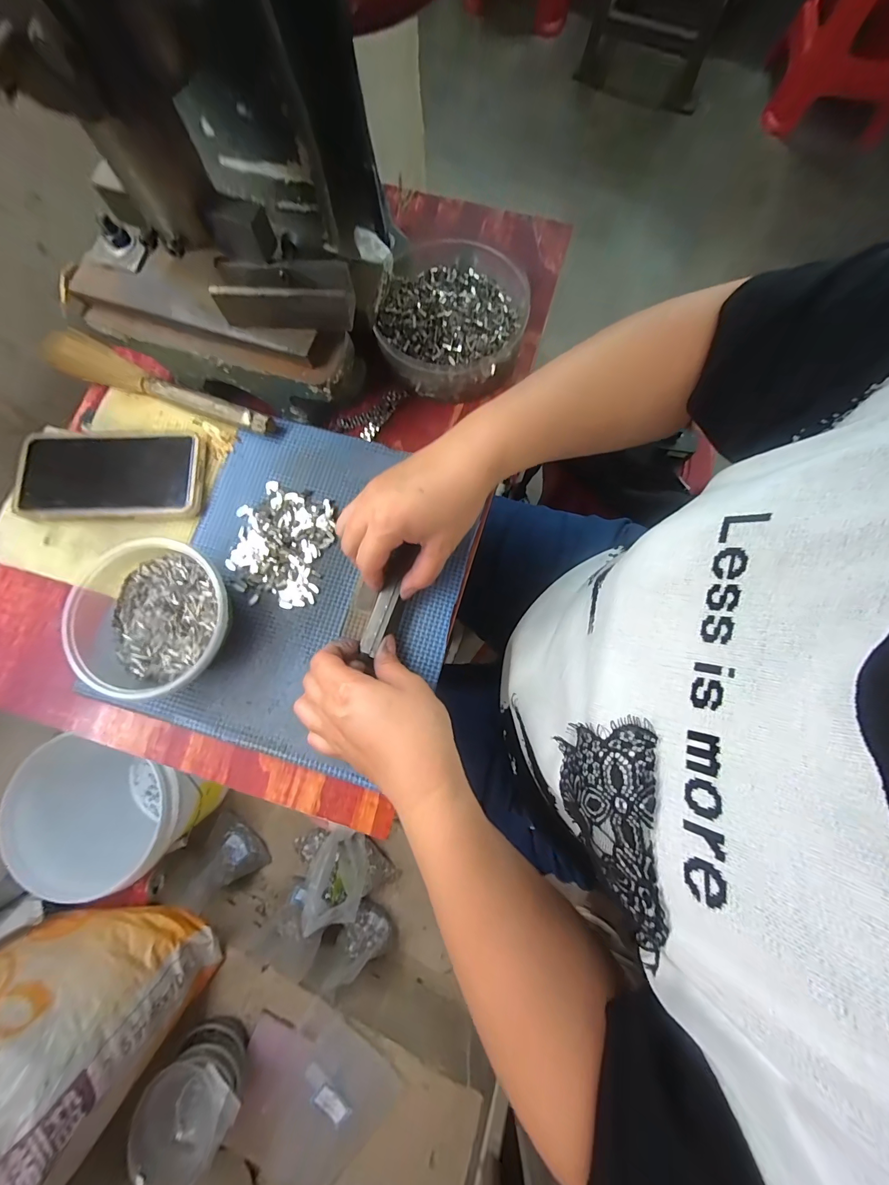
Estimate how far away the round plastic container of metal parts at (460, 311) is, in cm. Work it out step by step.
Edges: (451, 238), (451, 403)
Actual size across the line of sight ≈ 14.7 cm
Size in pixels = 403 - 238 = 165 px
Focal length ≈ 410 px
Depth = focal length × actual size / size in pixels = 410 × 14.7 / 165 = 36.5 cm
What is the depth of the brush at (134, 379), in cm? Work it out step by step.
Edges: (48, 336), (268, 434)
Actual size across the line of sight ≈ 21.4 cm
Size in pixels = √((268 - 48)² + (434 - 336)²) = 241 px
Depth = focal length × actual size / size in pixels = 410 × 21.4 / 241 = 36.4 cm
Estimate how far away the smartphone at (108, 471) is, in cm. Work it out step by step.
Edges: (17, 476), (203, 476)
Actual size across the line of sight ≈ 15.9 cm
Size in pixels = 203 - 17 = 186 px
Depth = focal length × actual size / size in pixels = 410 × 15.9 / 186 = 35.0 cm
